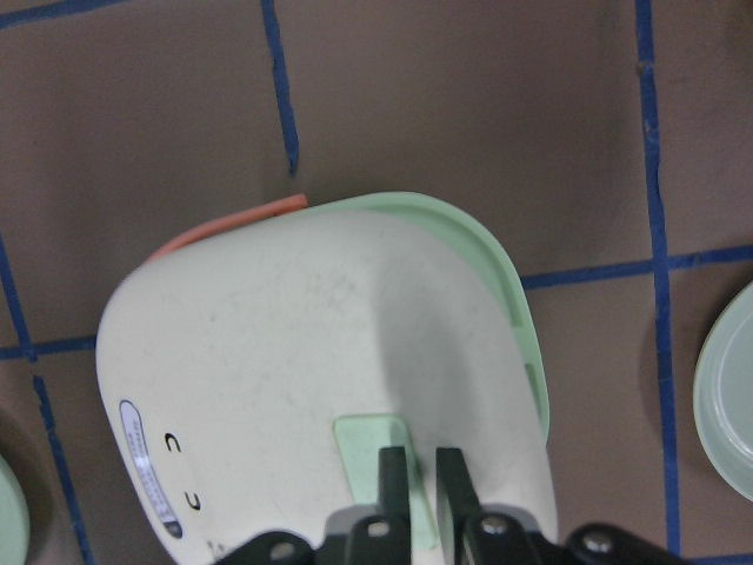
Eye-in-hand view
Must the end effector translate rightward to align with the button at (364, 447)?
A. Yes B. No

B. No

How far ahead of the fingertips is the button at (364, 447), measured along the gripper's pointing direction?
A. 1.1 in B. 1.6 in C. 2.3 in D. 3.3 in

A. 1.1 in

